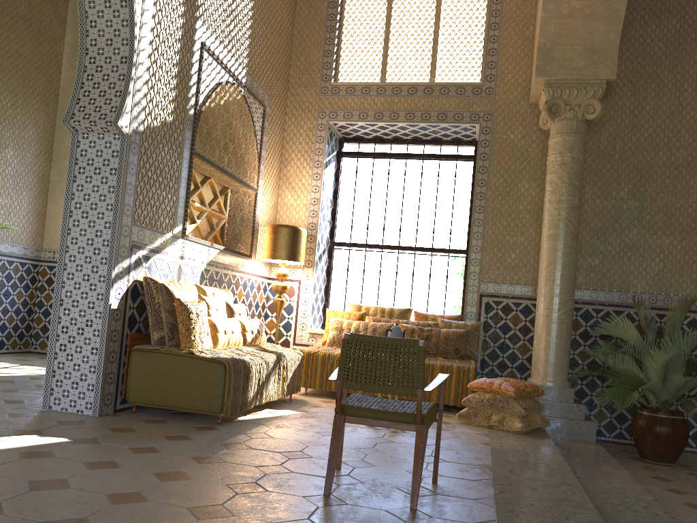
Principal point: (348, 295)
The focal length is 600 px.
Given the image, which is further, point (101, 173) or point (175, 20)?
point (175, 20)

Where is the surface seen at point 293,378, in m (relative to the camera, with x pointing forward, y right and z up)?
(8.92, -0.81, -1.24)

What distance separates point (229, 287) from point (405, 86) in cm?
495

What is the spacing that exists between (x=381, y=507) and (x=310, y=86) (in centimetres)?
913

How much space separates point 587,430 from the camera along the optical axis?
891cm

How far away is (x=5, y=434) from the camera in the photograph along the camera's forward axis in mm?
5393

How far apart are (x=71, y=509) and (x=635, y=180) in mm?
9764

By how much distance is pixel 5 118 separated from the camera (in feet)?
37.4

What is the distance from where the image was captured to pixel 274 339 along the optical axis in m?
11.4

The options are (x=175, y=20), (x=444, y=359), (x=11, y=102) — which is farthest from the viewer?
(x=11, y=102)

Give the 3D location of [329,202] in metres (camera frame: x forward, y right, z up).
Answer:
(11.92, -0.38, 1.83)

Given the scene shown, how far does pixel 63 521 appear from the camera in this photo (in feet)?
11.4

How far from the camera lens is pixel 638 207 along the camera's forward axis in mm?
10140

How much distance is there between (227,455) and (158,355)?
6.35ft

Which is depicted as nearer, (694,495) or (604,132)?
(694,495)

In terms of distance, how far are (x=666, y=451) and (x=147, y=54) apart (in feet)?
27.9

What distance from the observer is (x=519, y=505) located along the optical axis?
4.63 metres

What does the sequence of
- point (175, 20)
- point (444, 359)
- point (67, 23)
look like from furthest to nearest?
1. point (67, 23)
2. point (444, 359)
3. point (175, 20)

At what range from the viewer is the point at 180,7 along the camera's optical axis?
24.8 feet

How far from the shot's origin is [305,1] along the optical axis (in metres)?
11.6

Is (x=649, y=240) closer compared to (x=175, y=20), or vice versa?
(x=175, y=20)

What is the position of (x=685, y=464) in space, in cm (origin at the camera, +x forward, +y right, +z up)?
(874, 488, -246)

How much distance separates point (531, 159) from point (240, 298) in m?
5.60
